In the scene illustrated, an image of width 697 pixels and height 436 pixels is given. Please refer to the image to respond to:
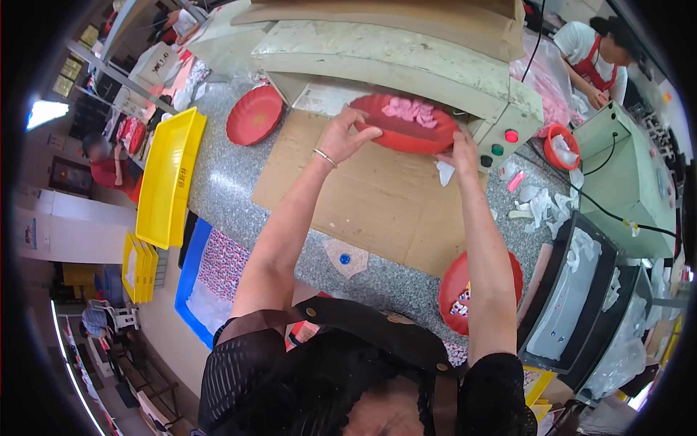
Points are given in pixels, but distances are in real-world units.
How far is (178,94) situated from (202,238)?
0.747 meters

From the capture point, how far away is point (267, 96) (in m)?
0.713

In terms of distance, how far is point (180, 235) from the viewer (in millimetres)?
713

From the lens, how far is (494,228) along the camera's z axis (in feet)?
1.026

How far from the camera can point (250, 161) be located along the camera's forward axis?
69.1cm

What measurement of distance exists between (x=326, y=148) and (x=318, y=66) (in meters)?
0.209

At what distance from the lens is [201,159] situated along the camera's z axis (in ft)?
2.425

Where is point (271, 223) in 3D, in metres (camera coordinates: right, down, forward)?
(-0.135, 0.012, 0.331)

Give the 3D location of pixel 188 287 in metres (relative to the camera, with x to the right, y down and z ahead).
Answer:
(-0.929, 0.391, 0.916)

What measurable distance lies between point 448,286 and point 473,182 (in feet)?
0.948

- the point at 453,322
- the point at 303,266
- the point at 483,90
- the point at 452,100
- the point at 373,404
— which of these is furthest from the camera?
the point at 303,266

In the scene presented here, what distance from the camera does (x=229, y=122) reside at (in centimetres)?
67.8

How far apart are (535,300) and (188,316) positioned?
5.119 ft

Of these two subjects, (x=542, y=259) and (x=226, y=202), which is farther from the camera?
(x=226, y=202)

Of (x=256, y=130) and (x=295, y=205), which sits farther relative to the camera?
(x=256, y=130)

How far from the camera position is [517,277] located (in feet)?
1.478

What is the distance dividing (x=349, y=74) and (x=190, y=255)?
1043 millimetres

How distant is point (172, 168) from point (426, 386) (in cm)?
131.0

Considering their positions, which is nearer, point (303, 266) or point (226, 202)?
point (303, 266)

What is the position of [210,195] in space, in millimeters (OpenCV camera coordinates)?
(-561, -78, 713)

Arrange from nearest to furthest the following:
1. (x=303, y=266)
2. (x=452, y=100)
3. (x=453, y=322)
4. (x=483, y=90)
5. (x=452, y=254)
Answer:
(x=483, y=90)
(x=452, y=100)
(x=453, y=322)
(x=452, y=254)
(x=303, y=266)

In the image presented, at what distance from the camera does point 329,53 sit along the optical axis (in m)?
0.353

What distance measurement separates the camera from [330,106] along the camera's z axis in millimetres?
636
